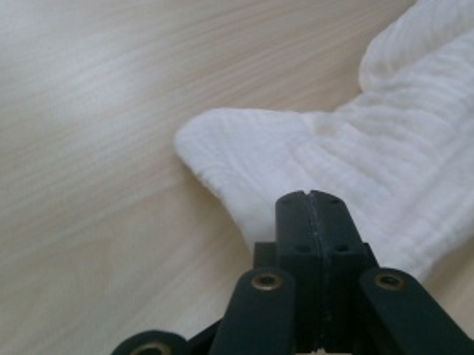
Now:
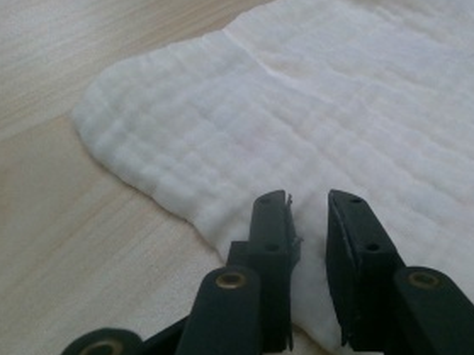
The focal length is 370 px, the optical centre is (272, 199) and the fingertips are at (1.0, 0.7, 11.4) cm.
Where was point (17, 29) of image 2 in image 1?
[117, 129]
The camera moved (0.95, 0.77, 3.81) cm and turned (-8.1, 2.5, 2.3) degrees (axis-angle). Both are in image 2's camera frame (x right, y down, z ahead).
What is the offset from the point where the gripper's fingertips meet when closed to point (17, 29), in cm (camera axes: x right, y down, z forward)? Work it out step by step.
In image 1: (117, 129)
Lens distortion: small
With the camera's turn undone = (117, 129) rotated by (8.1, -2.5, -2.3) degrees = (87, 78)
Disparity in x = 87 - 17 = 70 px
Pixels from centre = 87 - 272 = -185 px
Depth = (focal length * move right - pixels from centre * move ahead) / disparity = (370 * 0.95 - (-185) * 3.81) / 70 = (351.5 - (-704.85)) / 70 = 1056.35 / 70 = 15.1 cm
Right of the camera = (x - centre x) * depth / focal length = (17 - 272) * 15.1 / 370 = -10.4 cm
Down from the camera = (y - centre y) * depth / focal length = (29 - 199) * 15.1 / 370 = -6.9 cm
Offset = (right, down, depth) - fingertips = (-10.4, -6.9, 15.1) - (1.0, 0.7, 11.4) = (-11.4, -7.6, 3.7) cm
Between the fingers? no
